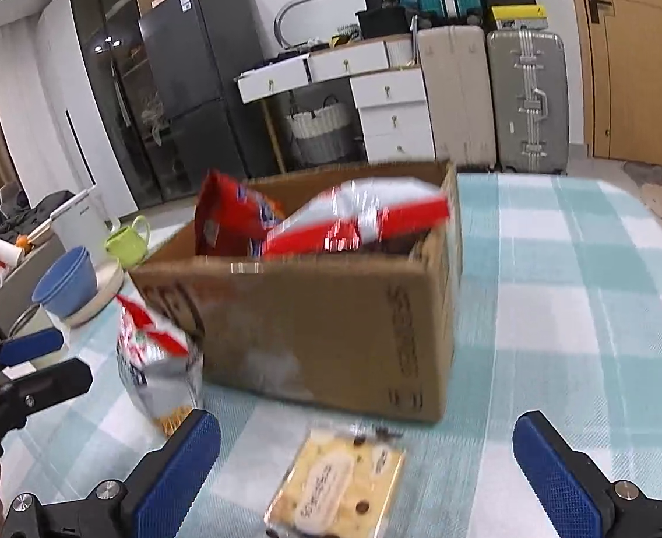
Estimate the distance from the camera to pixel [148, 203].
Answer: 109.0 inches.
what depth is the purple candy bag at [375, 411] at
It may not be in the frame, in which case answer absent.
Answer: absent
Where along the depth axis is the box at [327, 319], counting from the camera? It may not be in the frame, in which case answer absent.
Answer: 6.2 inches.
